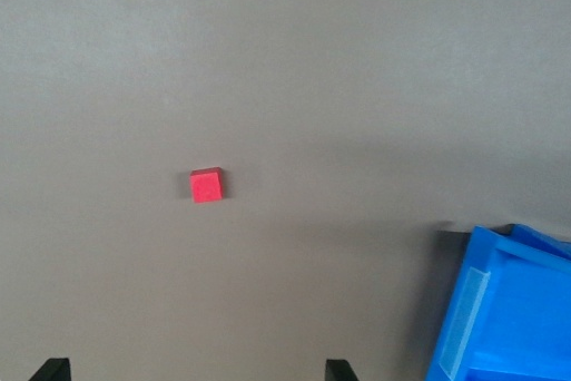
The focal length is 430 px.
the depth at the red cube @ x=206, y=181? 20.9 in
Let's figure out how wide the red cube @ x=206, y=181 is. 1.5 in
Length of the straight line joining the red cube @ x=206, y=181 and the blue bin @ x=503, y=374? 19.6 in
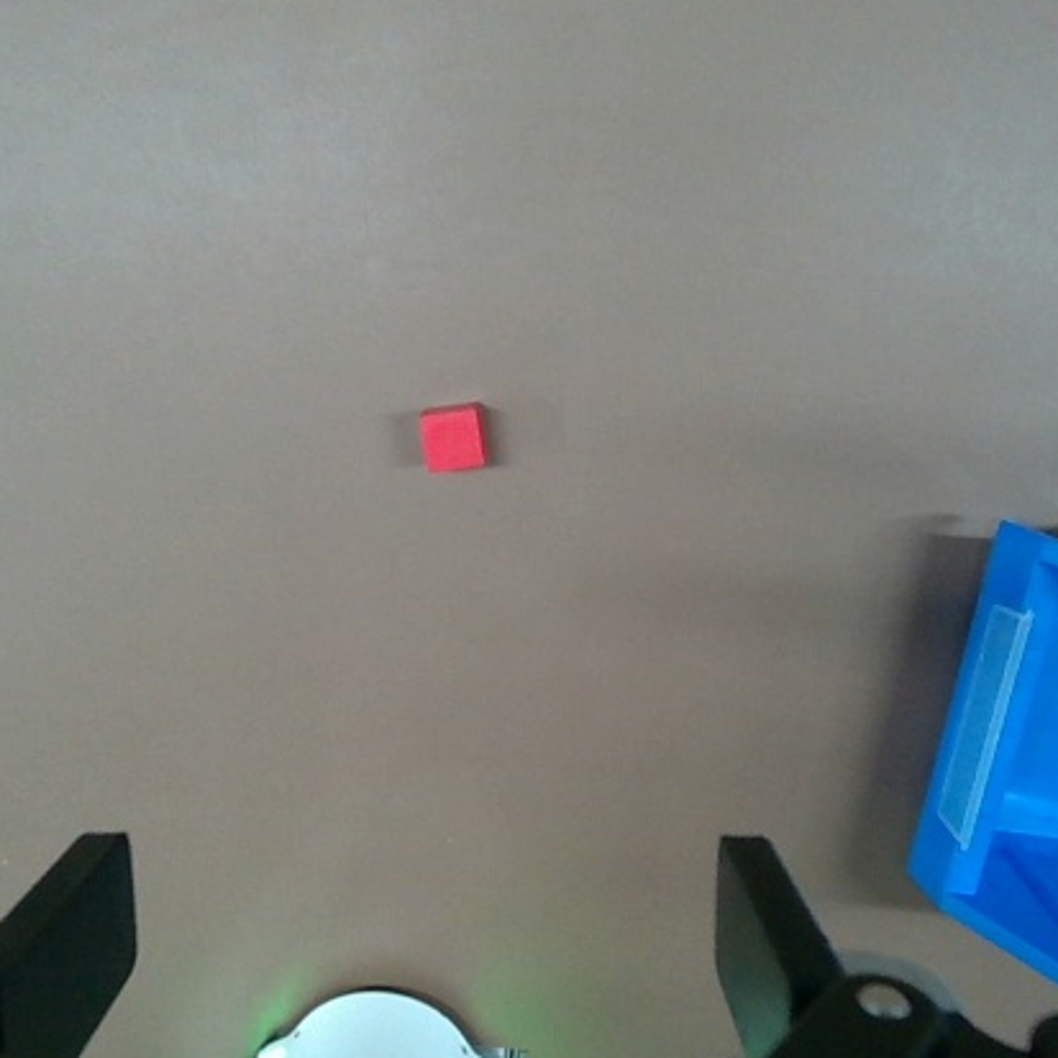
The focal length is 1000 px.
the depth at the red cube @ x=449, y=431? 23.7 in
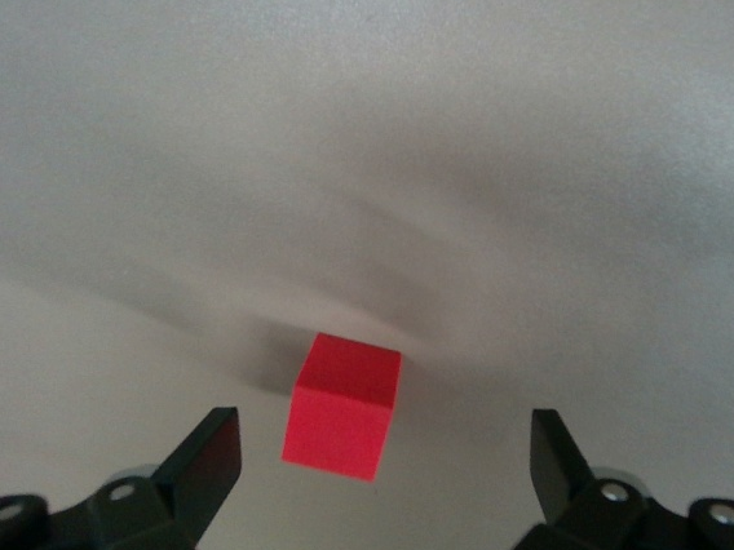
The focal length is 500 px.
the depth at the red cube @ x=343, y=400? 6.3 in
